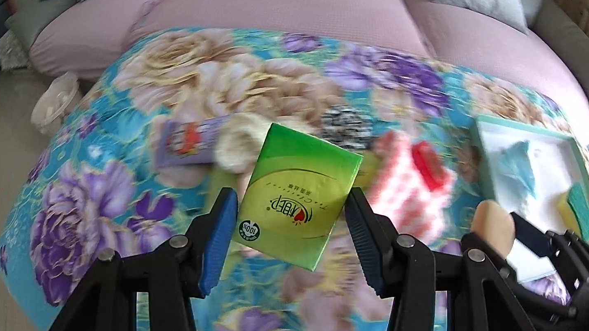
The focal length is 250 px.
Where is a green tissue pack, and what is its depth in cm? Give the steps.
Location: (297, 196)
Edge pixels: (250, 180), (339, 215)
Size in the image = sqrt((339 - 250)**2 + (215 - 180)**2) = 96 px
Real size ~ 4.6 cm
Depth = focal length * real size / size in the image = 250 * 4.6 / 96 = 12.0 cm
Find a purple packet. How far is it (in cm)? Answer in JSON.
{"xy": [183, 142], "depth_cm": 26.3}
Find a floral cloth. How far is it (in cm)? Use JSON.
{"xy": [84, 174], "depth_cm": 24.8}
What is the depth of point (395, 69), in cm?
38.1
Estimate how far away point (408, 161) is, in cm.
21.9
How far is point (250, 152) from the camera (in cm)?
22.5
